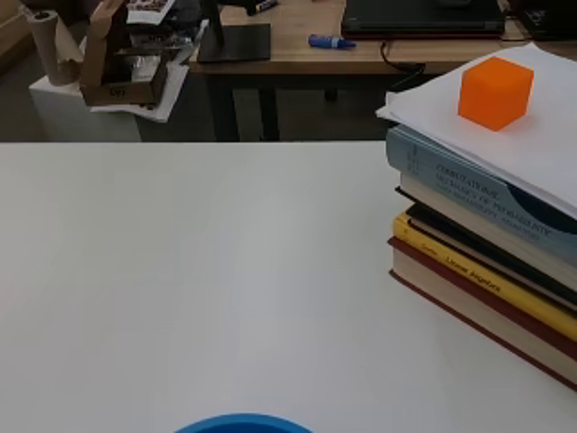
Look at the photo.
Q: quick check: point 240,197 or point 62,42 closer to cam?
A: point 240,197
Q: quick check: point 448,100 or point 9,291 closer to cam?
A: point 448,100
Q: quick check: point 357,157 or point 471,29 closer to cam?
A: point 357,157
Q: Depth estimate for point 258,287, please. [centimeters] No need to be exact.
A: 57cm
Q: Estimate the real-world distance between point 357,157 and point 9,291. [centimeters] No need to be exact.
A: 44cm
